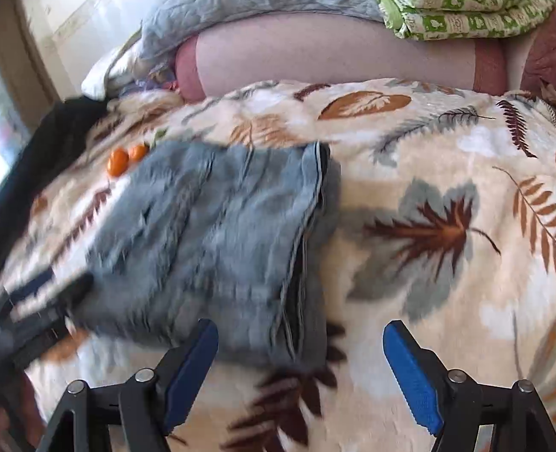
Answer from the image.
Prompt: What depth does the camera see point (199, 398) at? A rough figure will do.
Response: Point (199, 398) has a depth from the camera of 6 inches.

Prompt: the depth at point (178, 170)? A rough figure will do.
Response: Along the camera's viewing axis, point (178, 170) is 9 inches out.

Prompt: If I drew a straight line from point (163, 119) to point (199, 398), how long would it be? A rough figure will do.
Response: Taking depth into account, point (163, 119) and point (199, 398) are 22 inches apart.

Prompt: Is the distance from the camera to point (163, 119) smaller than the distance from the camera to point (378, 54)? (yes/no)
Response: No.

Prompt: Camera-to-point (194, 172) range? A rough figure will do.
Response: The camera is separated from point (194, 172) by 9 inches.

Prompt: From the camera, how far is point (367, 298)? A rough figure will do.
Response: Looking through the camera, point (367, 298) is about 7 inches away.

Prompt: Estimate how far point (178, 170) lies from point (378, 54) in the physical scene. A rough figure will do.
Response: The actual distance between point (378, 54) and point (178, 170) is close to 18 inches.

Prompt: How far is point (131, 116) from where the picture was taken? A rough figure will do.
Response: In this image, the depth of point (131, 116) is roughly 21 inches.

